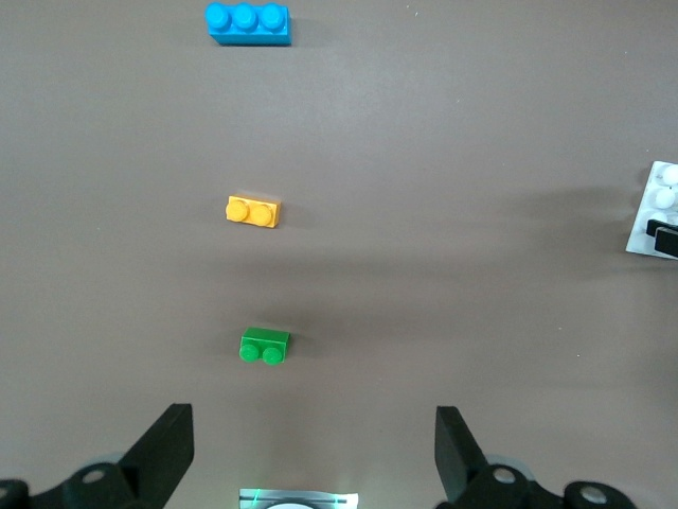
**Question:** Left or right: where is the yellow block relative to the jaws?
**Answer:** left

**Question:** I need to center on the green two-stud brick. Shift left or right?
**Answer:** left

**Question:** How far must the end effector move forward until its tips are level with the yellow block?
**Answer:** roughly 376 millimetres

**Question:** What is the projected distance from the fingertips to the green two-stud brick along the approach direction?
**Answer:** roughly 403 millimetres

